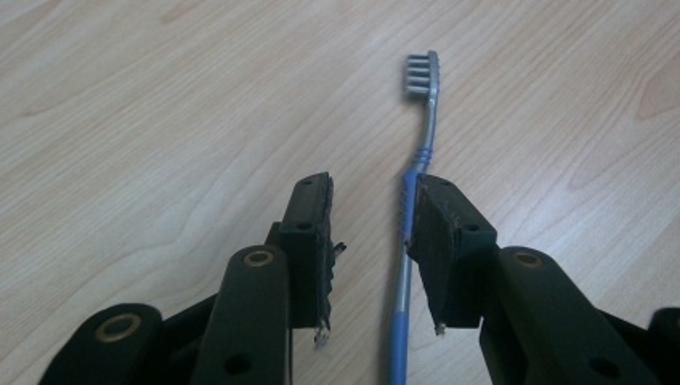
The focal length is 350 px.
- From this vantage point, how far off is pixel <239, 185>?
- 0.181 meters
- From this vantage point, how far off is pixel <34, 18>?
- 0.202 meters
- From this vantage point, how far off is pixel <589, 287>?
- 0.169 meters
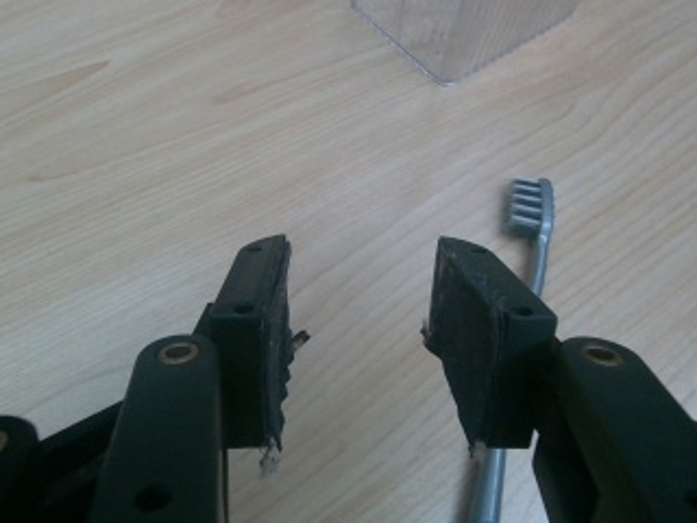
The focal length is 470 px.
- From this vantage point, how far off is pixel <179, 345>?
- 0.073 meters
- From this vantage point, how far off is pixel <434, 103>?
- 0.234 meters
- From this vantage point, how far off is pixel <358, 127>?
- 0.225 meters
